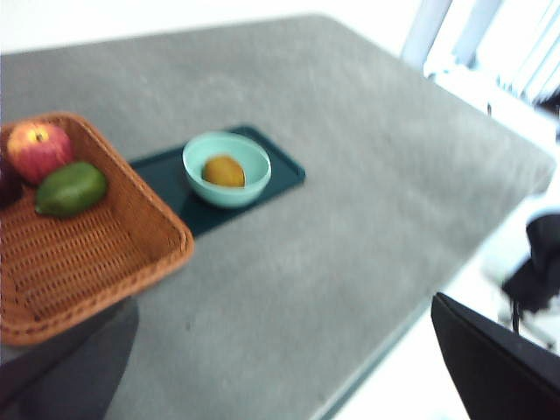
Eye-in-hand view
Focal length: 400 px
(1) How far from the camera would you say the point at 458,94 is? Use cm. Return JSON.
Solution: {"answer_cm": 103.6}
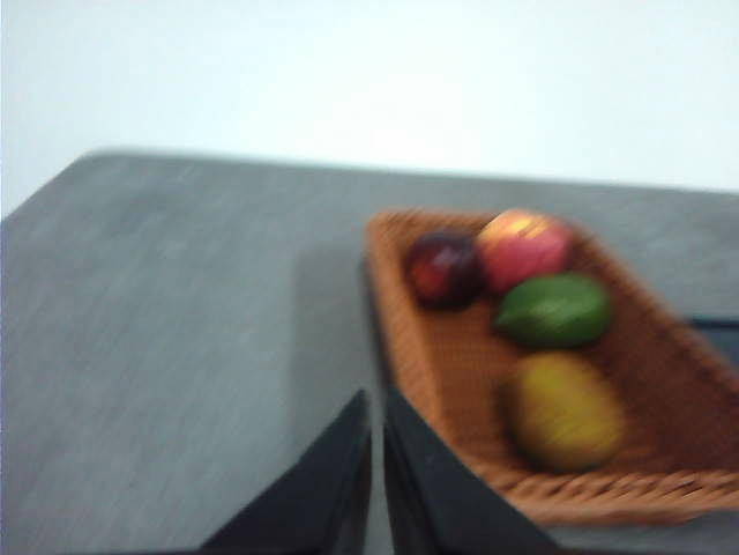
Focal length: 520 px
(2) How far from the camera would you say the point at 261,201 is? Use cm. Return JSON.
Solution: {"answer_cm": 58.8}
